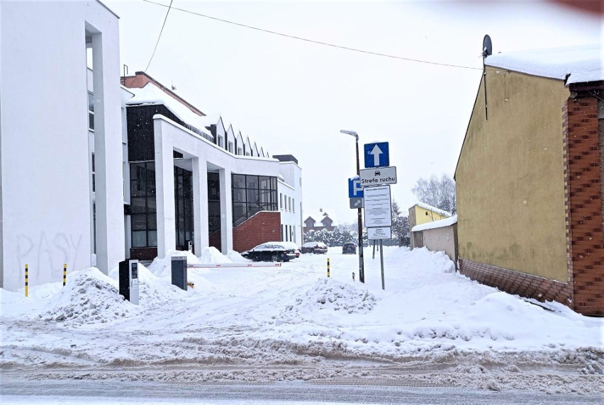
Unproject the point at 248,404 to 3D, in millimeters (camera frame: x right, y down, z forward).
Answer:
(-535, 2024, 4695)

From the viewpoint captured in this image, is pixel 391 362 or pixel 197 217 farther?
pixel 197 217

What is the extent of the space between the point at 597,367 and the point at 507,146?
6.90 meters

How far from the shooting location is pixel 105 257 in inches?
739

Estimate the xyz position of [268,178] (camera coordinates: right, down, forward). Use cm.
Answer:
(-295, -208, 4119)

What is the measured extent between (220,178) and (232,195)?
2872mm

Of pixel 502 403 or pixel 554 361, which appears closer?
pixel 502 403

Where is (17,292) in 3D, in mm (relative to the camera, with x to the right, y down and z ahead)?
(-8065, 2541, 13305)

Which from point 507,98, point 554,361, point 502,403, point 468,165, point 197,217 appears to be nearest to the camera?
point 502,403

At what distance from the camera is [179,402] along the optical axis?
4.80 metres

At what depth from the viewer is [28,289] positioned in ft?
44.4

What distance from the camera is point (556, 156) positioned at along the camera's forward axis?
8.39m

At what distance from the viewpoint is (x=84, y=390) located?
209 inches

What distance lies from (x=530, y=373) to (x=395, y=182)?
6.10 meters

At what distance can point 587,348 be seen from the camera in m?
5.92

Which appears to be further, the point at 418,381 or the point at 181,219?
the point at 181,219

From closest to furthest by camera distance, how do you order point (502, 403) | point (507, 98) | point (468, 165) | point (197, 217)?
1. point (502, 403)
2. point (507, 98)
3. point (468, 165)
4. point (197, 217)

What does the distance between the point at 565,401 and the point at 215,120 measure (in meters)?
37.1

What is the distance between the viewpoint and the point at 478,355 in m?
6.00

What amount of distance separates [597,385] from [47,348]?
24.6 feet

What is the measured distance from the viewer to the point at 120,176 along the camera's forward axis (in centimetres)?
1988

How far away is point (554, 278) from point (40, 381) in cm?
831

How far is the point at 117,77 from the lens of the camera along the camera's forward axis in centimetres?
2006
